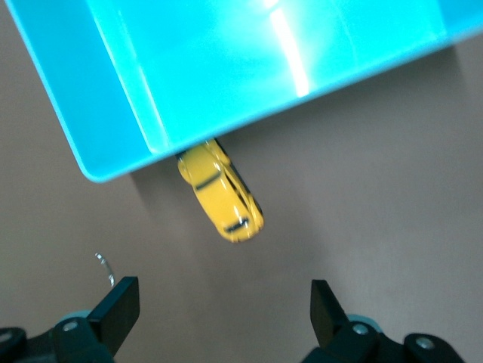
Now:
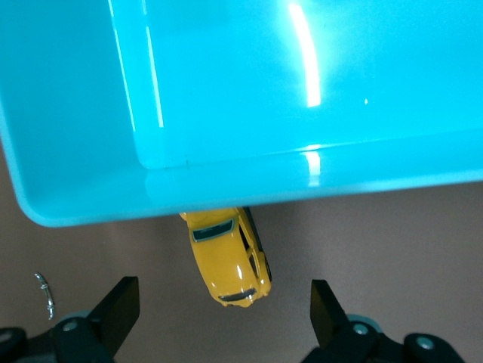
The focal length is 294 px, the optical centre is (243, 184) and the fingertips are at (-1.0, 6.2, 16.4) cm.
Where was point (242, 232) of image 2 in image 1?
[229, 178]
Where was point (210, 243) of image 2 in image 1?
[208, 190]
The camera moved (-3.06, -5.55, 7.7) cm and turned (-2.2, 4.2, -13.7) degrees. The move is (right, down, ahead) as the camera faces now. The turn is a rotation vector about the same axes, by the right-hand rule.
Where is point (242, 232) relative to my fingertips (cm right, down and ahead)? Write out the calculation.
In image 1: (229, 178)
Lens distortion: small
Without the rotation = (229, 178) rotated by (2.2, -4.2, 13.7) degrees = (211, 161)
Disparity in y = 161 - 232 = -71 px
Pixels from centre = 161 - 184 = -23 px
Depth = (focal length × move down - pixels from centre × move ahead) / disparity = (294 × (-5.55) - (-23) × 7.7) / (-71) = (-1631.7 - (-177.1)) / (-71) = -1454.6 / (-71) = 20.5 cm
Right of the camera = (x - centre x) × depth / focal length = (242 - 243) × 20.5 / 294 = -0.1 cm
Down from the camera = (y - centre y) × depth / focal length = (232 - 184) × 20.5 / 294 = 3.3 cm
Offset = (right, down, depth) - fingertips = (-0.1, 3.3, 20.5) - (-1.0, 6.2, 16.4) = (0.9, -2.9, 4.1) cm
Is that point where the fingertips would close? no
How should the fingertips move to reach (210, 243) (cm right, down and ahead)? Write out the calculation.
In image 1: (208, 190)
Lens distortion: small
Without the rotation = (208, 190) rotated by (2.2, -4.2, 13.7) degrees = (187, 168)
Disparity in y = 168 - 243 = -75 px
Pixels from centre = 168 - 184 = -16 px
Depth = (focal length × move down - pixels from centre × move ahead) / disparity = (294 × (-5.55) - (-16) × 7.7) / (-75) = (-1631.7 - (-123.2)) / (-75) = -1508.5 / (-75) = 20.1 cm
Right of the camera = (x - centre x) × depth / focal length = (210 - 243) × 20.1 / 294 = -2.3 cm
Down from the camera = (y - centre y) × depth / focal length = (243 - 184) × 20.1 / 294 = 4.0 cm
Offset = (right, down, depth) - fingertips = (-2.3, 4.0, 20.1) - (-1.0, 6.2, 16.4) = (-1.3, -2.2, 3.7) cm
Is that point where the fingertips would close? no
